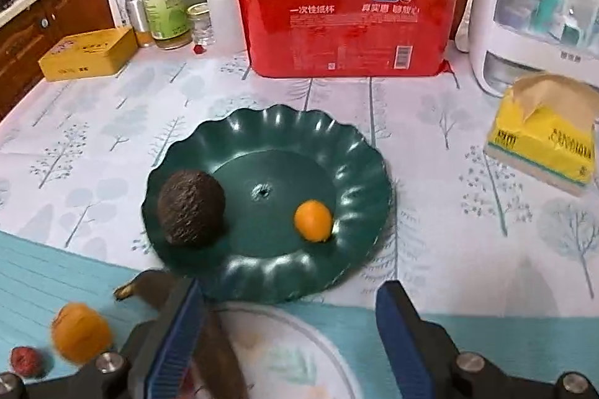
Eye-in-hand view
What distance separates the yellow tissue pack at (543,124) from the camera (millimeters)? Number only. 350
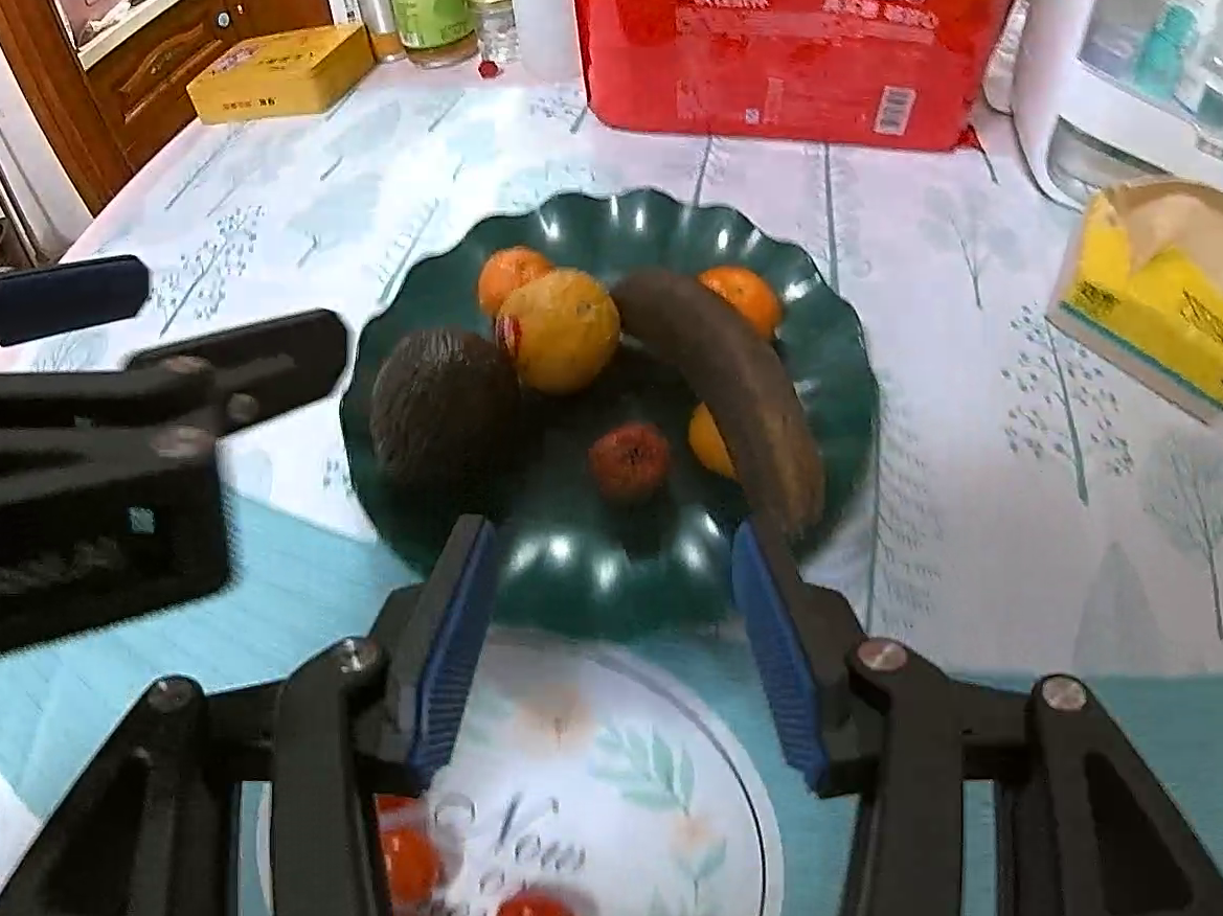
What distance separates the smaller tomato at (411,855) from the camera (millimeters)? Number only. 165
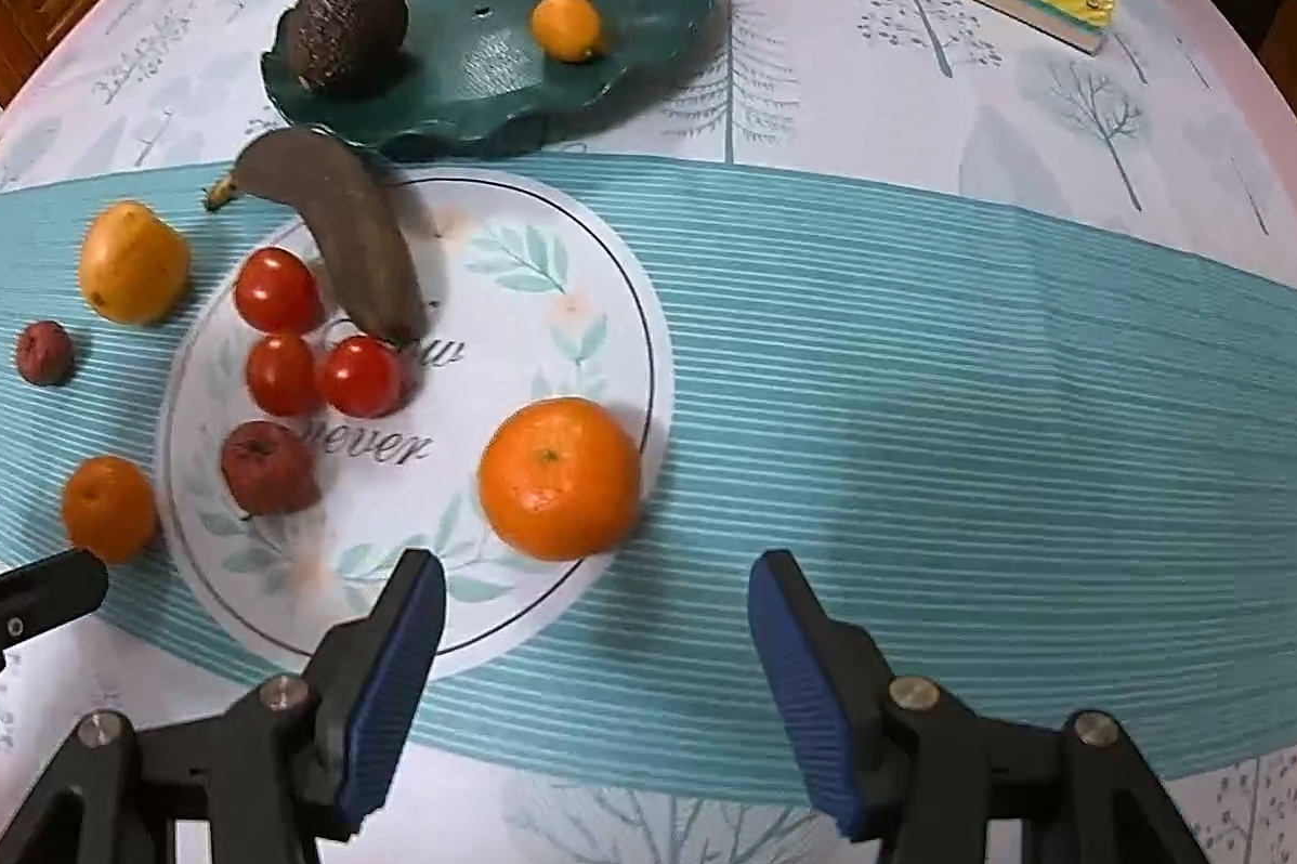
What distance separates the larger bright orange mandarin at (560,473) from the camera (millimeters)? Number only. 170
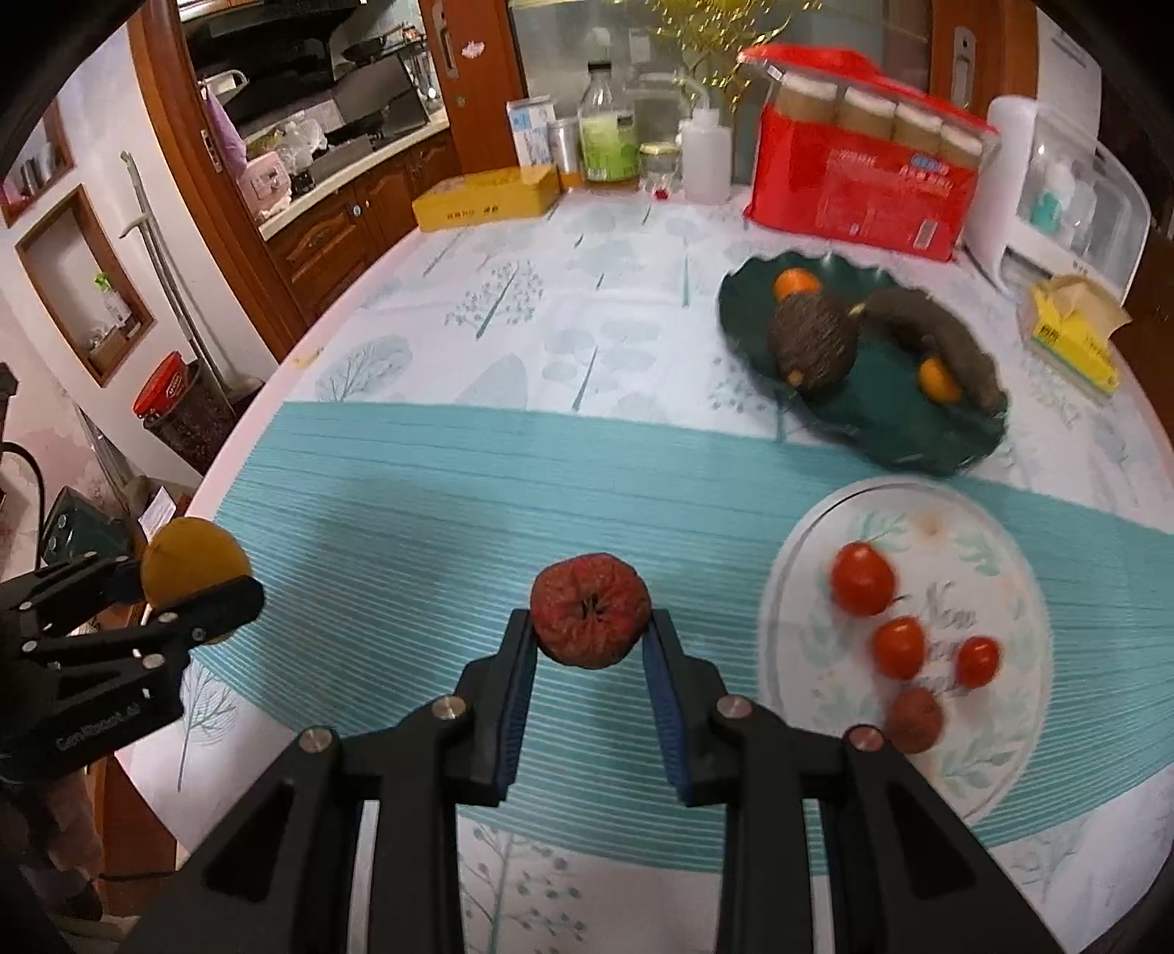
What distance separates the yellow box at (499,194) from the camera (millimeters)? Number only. 450
